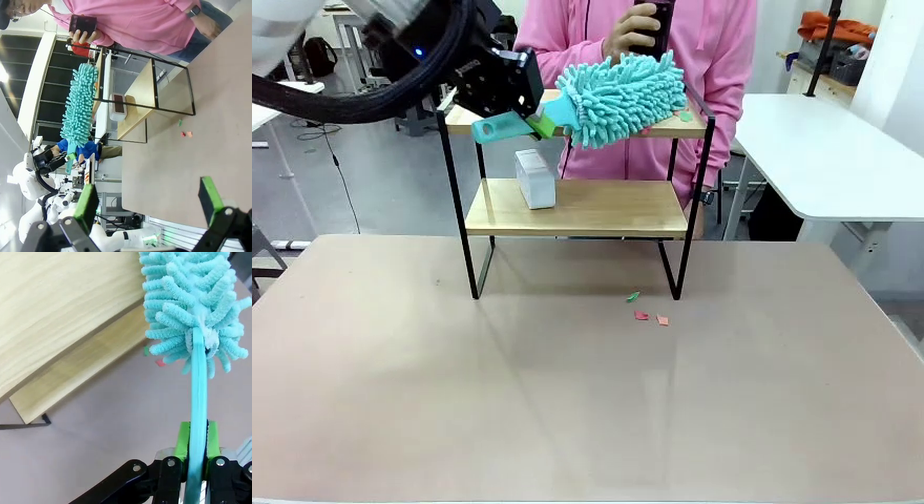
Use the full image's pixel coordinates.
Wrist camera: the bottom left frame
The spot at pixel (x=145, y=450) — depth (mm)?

approximately 533mm

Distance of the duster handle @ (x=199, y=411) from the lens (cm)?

approximately 12.8cm

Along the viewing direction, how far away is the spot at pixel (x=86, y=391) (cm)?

approximately 51.3cm

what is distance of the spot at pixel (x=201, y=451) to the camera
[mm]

approximately 119mm

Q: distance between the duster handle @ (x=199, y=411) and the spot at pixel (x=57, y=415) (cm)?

approximately 40.3cm

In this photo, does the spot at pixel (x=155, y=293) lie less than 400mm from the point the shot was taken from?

yes

